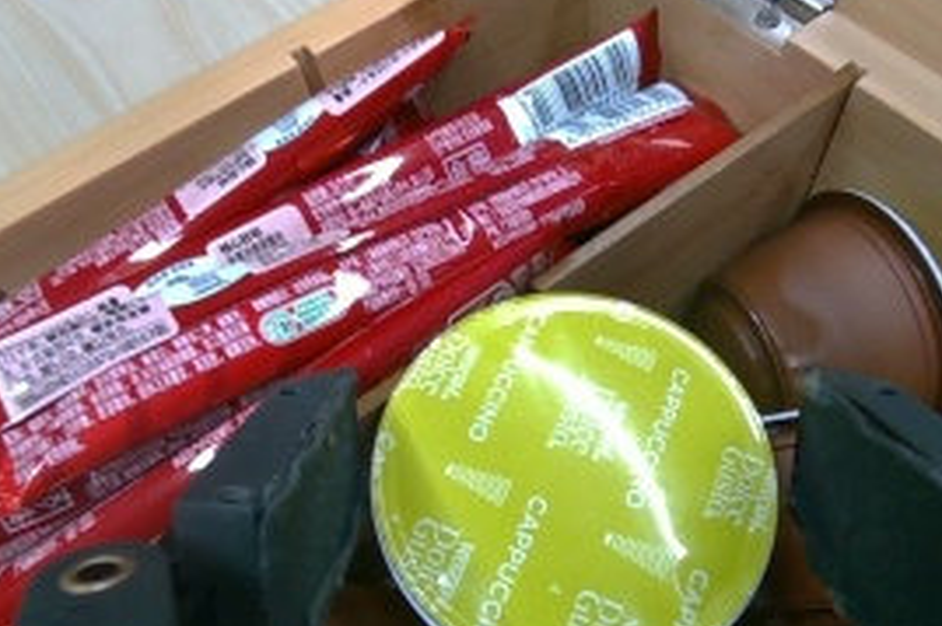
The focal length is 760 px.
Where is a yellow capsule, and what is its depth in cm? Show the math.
Pixel: (576, 480)
Endpoints: (372, 491), (775, 491)
Size in the image = 775 - 372 = 403 px
Physical size: about 4.7 cm
Distance from the camera = focal length * physical size / size in the image = 760 * 4.7 / 403 = 8.9 cm
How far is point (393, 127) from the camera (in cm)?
14.9
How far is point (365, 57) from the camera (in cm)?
14.6
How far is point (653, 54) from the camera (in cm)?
15.6
